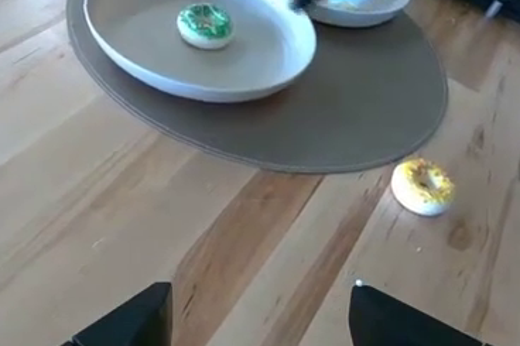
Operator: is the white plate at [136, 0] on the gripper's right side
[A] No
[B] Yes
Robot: A
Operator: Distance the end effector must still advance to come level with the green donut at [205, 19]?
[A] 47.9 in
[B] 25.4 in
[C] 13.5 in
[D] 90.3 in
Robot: C
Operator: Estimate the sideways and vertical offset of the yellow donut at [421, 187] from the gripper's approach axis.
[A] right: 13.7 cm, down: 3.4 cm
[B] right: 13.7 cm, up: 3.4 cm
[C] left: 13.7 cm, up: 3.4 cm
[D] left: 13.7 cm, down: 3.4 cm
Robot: A
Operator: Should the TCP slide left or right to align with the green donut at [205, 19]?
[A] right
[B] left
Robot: B
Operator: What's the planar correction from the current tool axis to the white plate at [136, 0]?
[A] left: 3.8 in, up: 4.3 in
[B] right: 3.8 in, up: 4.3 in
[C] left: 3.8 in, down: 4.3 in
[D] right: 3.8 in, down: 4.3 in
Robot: A
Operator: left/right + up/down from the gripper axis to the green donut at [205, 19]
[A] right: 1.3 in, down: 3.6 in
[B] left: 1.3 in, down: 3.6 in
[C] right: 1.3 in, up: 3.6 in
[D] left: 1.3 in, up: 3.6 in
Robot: D
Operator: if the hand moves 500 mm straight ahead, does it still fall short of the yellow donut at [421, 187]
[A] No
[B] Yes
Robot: A
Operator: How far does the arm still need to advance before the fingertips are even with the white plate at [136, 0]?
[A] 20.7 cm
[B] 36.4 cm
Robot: B
